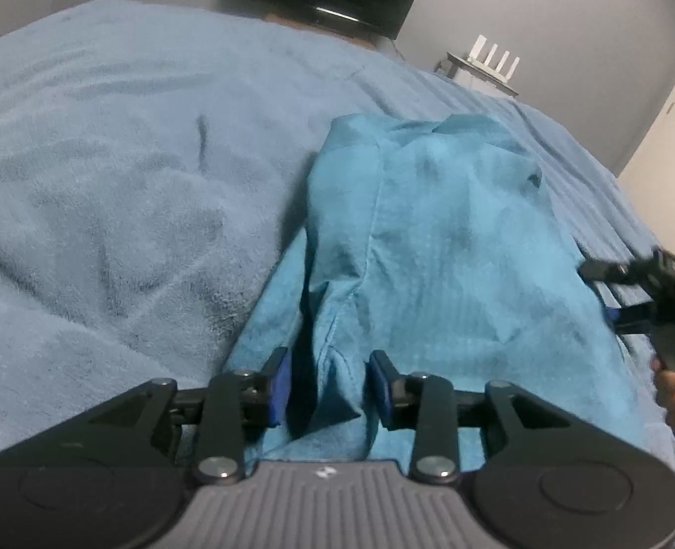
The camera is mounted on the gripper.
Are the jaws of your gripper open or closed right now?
The gripper is open, with a gap between its two jaws.
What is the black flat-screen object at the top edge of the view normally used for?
It looks like a TV or monitor, which is normally used for watching video or viewing a display.
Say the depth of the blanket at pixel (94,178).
approximately 22.3 centimeters
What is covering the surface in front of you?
A soft, fuzzy blue-grey blanket covers the surface.
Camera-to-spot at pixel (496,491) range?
approximately 5.1 centimeters
